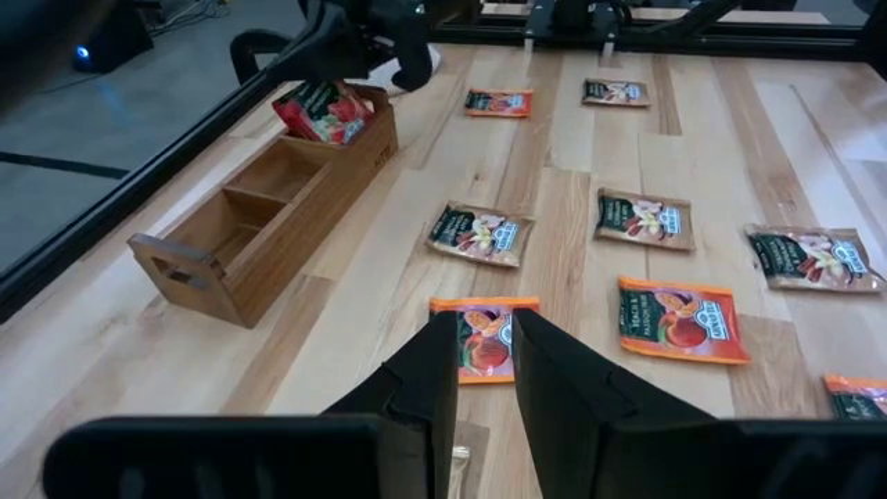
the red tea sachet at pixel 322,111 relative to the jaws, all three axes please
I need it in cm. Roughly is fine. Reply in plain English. Your fingertips get to the red tea sachet at pixel 322,111 if you move the hand 12 centimetres to the left, 4 centimetres up and 31 centimetres forward.
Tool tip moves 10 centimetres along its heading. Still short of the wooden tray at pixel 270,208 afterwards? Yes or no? Yes.
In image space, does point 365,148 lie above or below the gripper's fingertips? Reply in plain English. Point 365,148 appears above the gripper's fingertips in the image.
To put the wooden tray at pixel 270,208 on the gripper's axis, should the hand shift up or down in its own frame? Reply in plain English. To aim directly at the wooden tray at pixel 270,208, the end effector must shift, in its own frame, down.
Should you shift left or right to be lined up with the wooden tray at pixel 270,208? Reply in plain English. To grasp the wooden tray at pixel 270,208, the jaws have to slide left.
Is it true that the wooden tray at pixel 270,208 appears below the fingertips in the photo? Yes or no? No.
